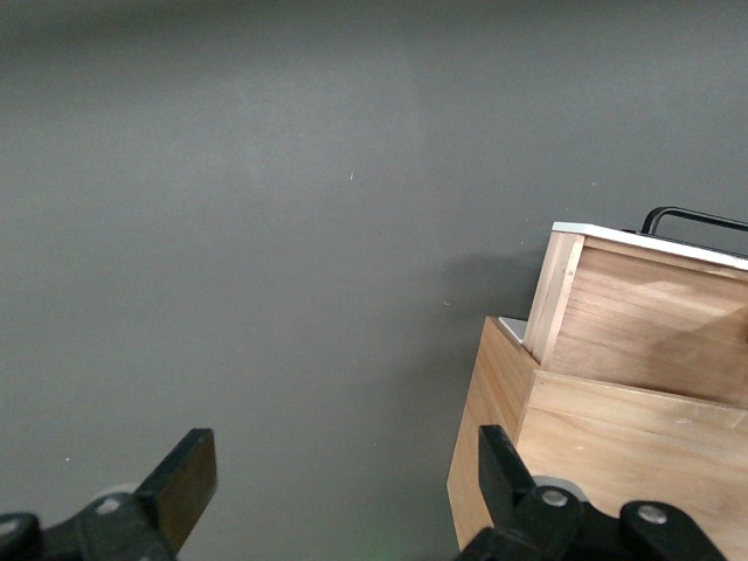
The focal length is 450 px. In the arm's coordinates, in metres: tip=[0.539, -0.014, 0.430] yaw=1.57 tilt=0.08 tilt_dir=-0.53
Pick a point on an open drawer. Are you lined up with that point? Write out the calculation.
Open drawer: at (642, 327)
Going straight down, the gripper lands at: (382, 281)
Gap right in the image ≈ 0.271 m
Gap up in the image ≈ -0.032 m
Image right, in the arm's axes = (cos(yaw), sin(yaw)) = (cos(1.57), sin(1.57)) = (0.001, 1.000)
Image up, in the arm's axes = (-sin(yaw), cos(yaw)) = (-1.000, 0.001)
Move = gap right × image right + gap up × image up = 0.271 × (0.001, 1.000) + (-0.032) × (-1.000, 0.001) = (0.032, 0.271) m
Target = tip + move = (0.539, -0.014) + (0.032, 0.271) = (0.571, 0.257) m
Distance to move = √(0.032² + 0.271²) = 0.273 m
Lined up (within 0.02 m)? 0.273 ≥ 0.02, so no
